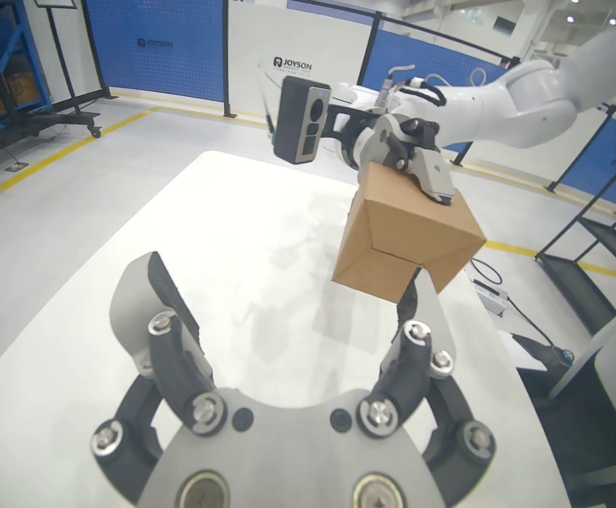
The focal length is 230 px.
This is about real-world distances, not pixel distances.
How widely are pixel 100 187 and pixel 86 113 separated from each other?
3.685 ft

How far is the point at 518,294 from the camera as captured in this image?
4.356ft

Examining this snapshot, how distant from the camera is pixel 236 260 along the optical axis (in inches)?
13.29

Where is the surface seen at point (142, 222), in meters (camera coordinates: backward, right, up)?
(-0.352, -0.237, 0.056)

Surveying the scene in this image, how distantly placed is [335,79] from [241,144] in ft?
3.954

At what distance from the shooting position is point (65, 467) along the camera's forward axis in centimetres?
15.0

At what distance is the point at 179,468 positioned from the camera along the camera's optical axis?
0.050m

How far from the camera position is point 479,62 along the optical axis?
2.040 m

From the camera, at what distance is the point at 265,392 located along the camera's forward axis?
22.4 cm

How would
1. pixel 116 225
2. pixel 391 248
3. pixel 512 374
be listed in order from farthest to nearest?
pixel 116 225 > pixel 512 374 > pixel 391 248

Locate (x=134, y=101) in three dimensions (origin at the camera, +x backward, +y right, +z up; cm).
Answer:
(-262.6, -192.5, 189.1)

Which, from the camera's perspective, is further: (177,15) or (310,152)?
(177,15)

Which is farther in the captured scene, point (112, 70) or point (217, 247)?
point (112, 70)

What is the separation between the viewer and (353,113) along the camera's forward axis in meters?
0.251

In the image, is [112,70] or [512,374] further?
[112,70]

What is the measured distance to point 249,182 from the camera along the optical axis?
500 mm

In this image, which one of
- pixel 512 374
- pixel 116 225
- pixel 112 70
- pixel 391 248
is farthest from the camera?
pixel 112 70

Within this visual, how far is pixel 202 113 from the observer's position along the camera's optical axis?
2.630m

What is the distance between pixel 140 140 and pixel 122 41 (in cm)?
138.2

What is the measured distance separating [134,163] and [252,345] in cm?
195.1

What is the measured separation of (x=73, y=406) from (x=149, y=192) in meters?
1.541

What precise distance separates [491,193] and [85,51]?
453.6 cm

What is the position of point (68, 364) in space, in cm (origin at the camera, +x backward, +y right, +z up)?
(-20.1, -21.3, -10.0)
